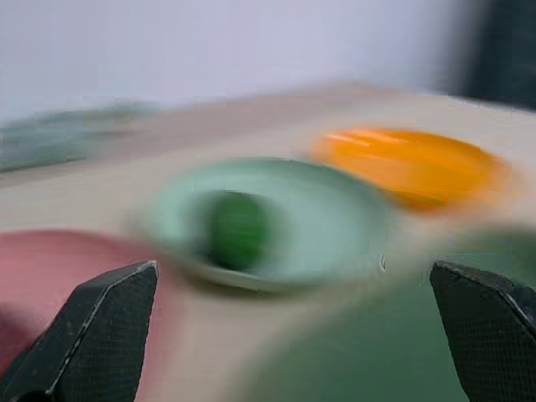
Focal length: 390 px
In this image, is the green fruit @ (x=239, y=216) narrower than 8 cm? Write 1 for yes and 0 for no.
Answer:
1
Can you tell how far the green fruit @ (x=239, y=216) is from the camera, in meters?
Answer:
That's 0.241 m.
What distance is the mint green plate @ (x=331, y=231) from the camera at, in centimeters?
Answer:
Depth: 31.4 cm.
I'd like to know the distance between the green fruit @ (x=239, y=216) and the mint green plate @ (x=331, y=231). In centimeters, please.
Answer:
Just about 10.2 cm.
